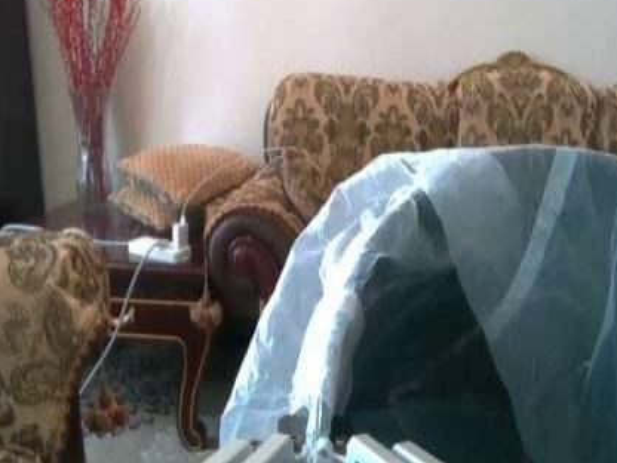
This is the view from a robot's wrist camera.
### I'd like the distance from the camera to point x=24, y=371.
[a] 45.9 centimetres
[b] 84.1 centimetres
b

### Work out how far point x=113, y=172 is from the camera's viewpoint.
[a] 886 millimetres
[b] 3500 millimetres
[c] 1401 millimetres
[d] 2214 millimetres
d

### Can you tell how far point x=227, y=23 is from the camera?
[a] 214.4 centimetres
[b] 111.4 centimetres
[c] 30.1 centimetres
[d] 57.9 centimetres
a

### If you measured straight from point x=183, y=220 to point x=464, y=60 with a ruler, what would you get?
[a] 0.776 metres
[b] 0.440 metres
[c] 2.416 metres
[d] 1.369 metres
d

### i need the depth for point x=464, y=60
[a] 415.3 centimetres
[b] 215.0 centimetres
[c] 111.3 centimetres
b

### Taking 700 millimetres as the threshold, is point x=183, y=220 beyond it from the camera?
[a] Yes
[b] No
a

